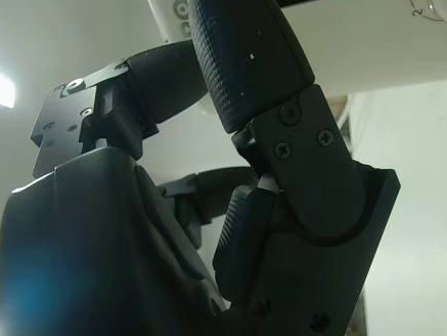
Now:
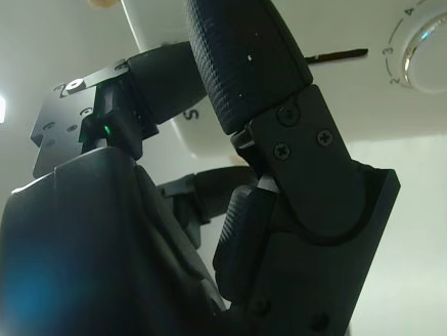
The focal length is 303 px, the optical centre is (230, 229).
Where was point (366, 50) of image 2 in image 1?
out of view
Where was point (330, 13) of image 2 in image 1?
out of view
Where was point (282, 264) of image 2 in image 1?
moved
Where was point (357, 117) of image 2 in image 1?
[376, 58]
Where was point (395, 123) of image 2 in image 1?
[417, 64]
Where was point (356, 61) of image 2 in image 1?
out of view
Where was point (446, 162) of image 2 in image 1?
out of view
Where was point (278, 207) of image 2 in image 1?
on the gripper
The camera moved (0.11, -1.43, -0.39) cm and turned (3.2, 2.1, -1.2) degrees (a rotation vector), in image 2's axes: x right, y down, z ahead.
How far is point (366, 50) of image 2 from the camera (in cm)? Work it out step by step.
In image 1: out of view, so can't triangulate
Depth ≈ 12.7 cm
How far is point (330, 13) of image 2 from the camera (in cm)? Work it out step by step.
In image 1: out of view, so can't triangulate
Depth ≈ 11.8 cm
